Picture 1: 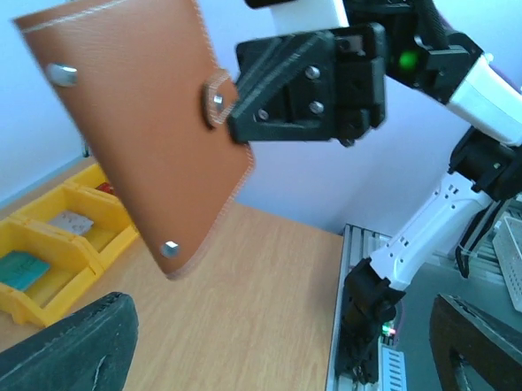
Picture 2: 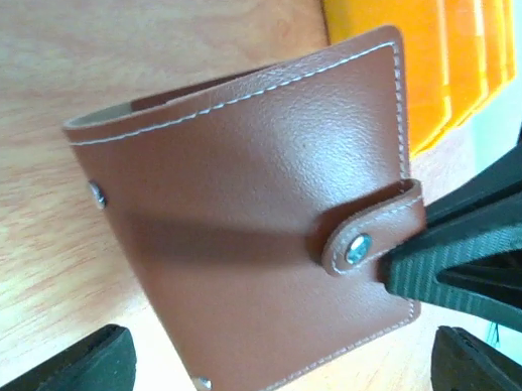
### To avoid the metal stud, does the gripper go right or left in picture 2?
left

